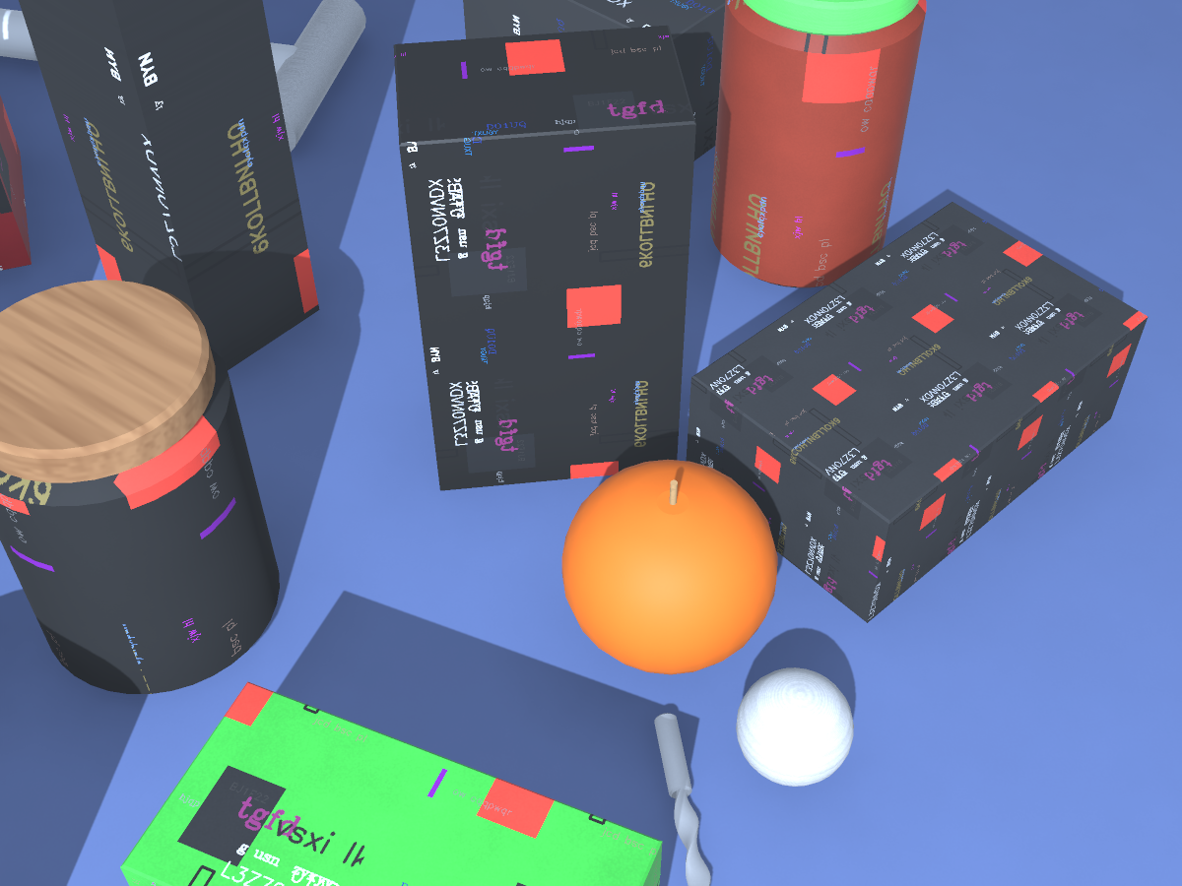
Query: Which of the two, pixel (x=20, y=200) or the jar located at (x=129, y=488), is further from the camera?
Result: Pixel (x=20, y=200).
Query: So how far away from us is the box located at (x=912, y=402) in this picture?
Result: 22.3 in.
Query: i need the depth for pixel (x=302, y=198)
Result: 29.3 in.
